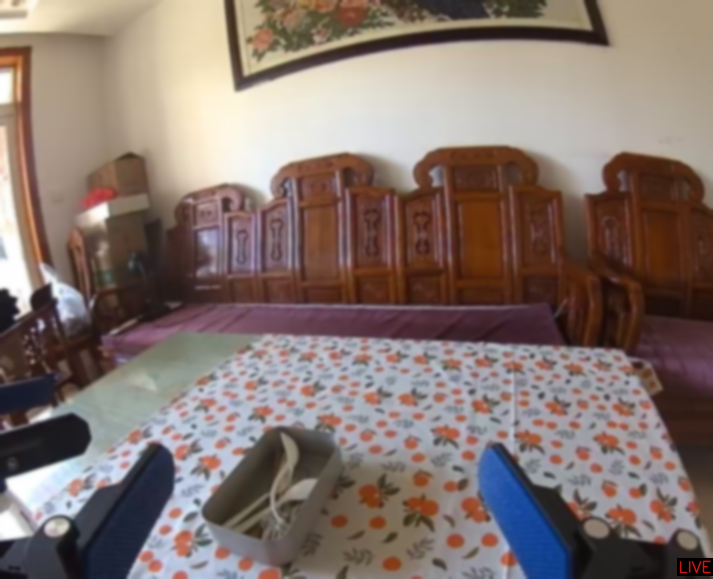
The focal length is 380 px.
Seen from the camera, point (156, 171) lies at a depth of 2.10 m.
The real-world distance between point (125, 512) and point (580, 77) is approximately 1.82 m.
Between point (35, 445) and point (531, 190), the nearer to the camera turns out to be point (35, 445).
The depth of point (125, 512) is 0.07 m.
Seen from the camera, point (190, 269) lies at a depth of 2.06 m.
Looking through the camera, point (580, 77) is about 1.21 m away.
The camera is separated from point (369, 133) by 1.61 m.
